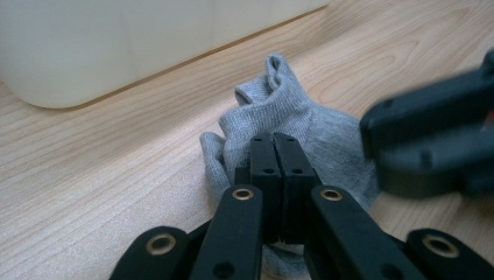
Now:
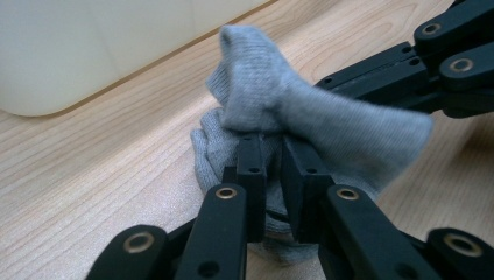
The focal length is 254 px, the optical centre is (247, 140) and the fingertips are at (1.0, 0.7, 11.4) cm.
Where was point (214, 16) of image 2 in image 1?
[233, 30]
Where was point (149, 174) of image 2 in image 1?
[159, 176]
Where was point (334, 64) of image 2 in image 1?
[340, 89]
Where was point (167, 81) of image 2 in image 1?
[181, 87]
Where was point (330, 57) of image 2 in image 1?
[336, 82]
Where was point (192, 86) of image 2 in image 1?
[205, 96]
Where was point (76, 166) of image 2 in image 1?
[88, 161]
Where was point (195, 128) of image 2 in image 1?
[207, 132]
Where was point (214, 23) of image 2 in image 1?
[232, 37]
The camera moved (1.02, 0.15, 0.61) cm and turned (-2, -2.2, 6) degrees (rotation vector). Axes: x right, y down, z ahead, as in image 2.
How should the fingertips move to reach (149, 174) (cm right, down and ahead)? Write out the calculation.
Same point in image 1: (159, 176)
Lens distortion: small
Without the rotation = (159, 176) rotated by (2, 2.2, -6) degrees = (174, 175)
Disparity in x = 174 - 149 = 25 px
Pixels from centre = 174 - 247 = -73 px
Depth = (focal length * move right - pixels from centre * move ahead) / disparity = (254 * 1.02 - (-73) * 0.61) / 25 = (259.08 - (-44.53)) / 25 = 303.61 / 25 = 12.1 cm
Right of the camera = (x - centre x) * depth / focal length = (149 - 247) * 12.1 / 254 = -4.7 cm
Down from the camera = (y - centre y) * depth / focal length = (174 - 140) * 12.1 / 254 = 1.6 cm
From the fingertips = (right, down, depth) - fingertips = (-4.7, 1.6, 12.1) - (1.0, 0.7, 11.4) = (-5.7, 0.9, 0.7) cm
If I closed now, would that point be between the fingertips? no
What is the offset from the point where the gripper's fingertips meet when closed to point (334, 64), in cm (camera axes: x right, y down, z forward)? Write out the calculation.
Same point in image 1: (340, 89)
Lens distortion: small
Without the rotation = (340, 89) rotated by (2, 2.2, -6) degrees = (346, 69)
Disparity in x = 346 - 334 = 12 px
Pixels from centre = 346 - 247 = 99 px
Depth = (focal length * move right - pixels from centre * move ahead) / disparity = (254 * 1.02 - 99 * 0.61) / 12 = (259.08 - 60.39) / 12 = 198.69 / 12 = 16.6 cm
Right of the camera = (x - centre x) * depth / focal length = (334 - 247) * 16.6 / 254 = 5.7 cm
Down from the camera = (y - centre y) * depth / focal length = (64 - 140) * 16.6 / 254 = -5.0 cm
From the fingertips = (right, down, depth) - fingertips = (5.7, -5.0, 16.6) - (1.0, 0.7, 11.4) = (4.7, -5.7, 5.2) cm
If I closed now, would that point be between the fingertips? no
